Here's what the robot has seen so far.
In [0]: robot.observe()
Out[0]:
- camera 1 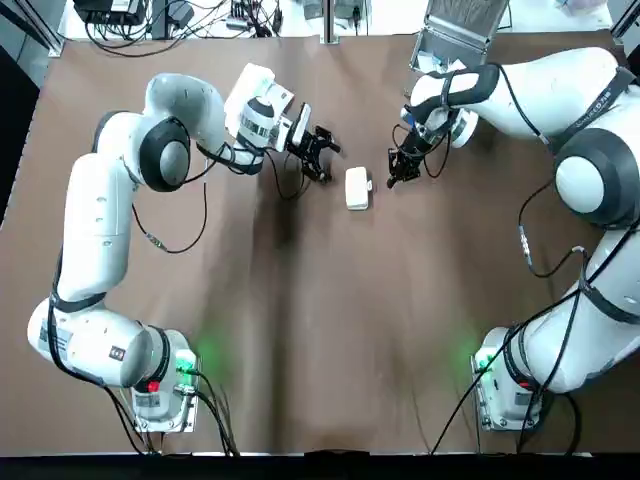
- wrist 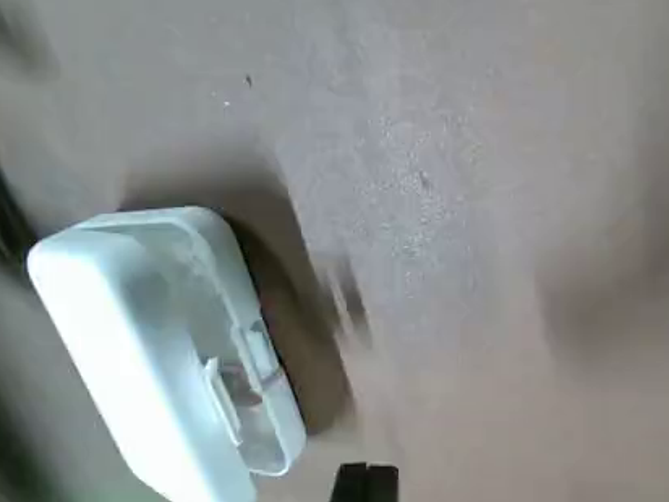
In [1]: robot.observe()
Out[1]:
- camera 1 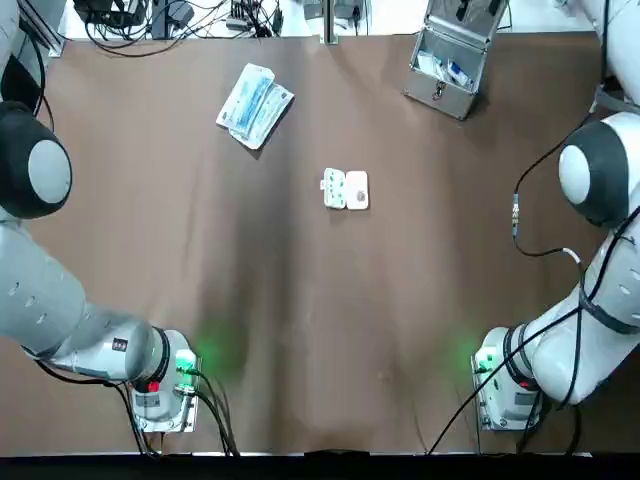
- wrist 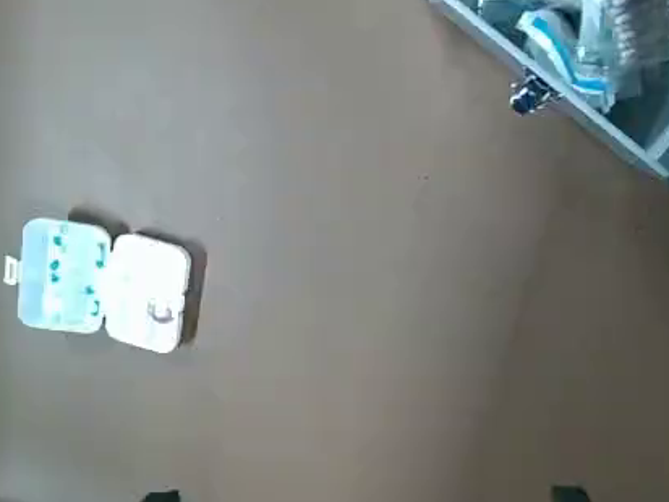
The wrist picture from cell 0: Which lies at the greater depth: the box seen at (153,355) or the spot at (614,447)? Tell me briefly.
the box seen at (153,355)

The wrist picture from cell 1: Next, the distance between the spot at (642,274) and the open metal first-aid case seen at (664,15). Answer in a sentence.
I'd say 21.5 cm.

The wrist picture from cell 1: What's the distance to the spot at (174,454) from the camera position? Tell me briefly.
About 68.5 cm.

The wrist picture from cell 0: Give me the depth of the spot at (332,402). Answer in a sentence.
The spot at (332,402) sits about 23.8 cm away.

